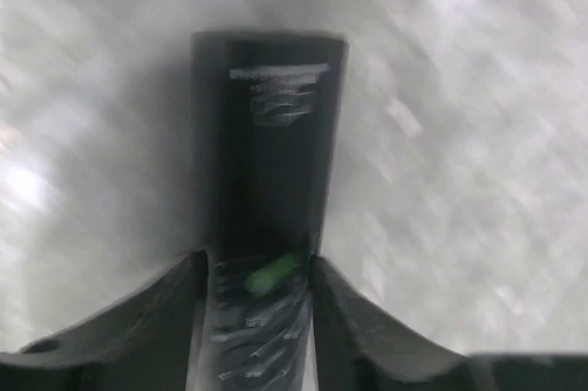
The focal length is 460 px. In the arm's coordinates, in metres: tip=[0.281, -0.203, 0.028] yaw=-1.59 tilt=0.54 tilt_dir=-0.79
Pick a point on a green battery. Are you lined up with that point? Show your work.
Green battery: at (268, 276)
Spot straight below the gripper: (257, 264)
Offset right in the picture ≈ 0.001 m
Offset up in the picture ≈ 0.002 m
Picture right, in the arm's axes = (cos(yaw), sin(yaw)) = (cos(-1.59), sin(-1.59)) = (-0.019, -1.000)
Picture up, in the arm's axes = (-sin(yaw), cos(yaw)) = (1.000, -0.019)
Move = offset right * picture right + offset up * picture up = 0.001 * (-0.019, -1.000) + 0.002 * (1.000, -0.019) = (0.002, -0.001) m
New position = tip + move = (0.281, -0.203) + (0.002, -0.001) = (0.283, -0.204) m
Length of the move = sqrt(0.002^2 + (-0.001)^2) = 0.002 m
Lined up (within 0.02 m)? 0.002 < 0.02, so yes
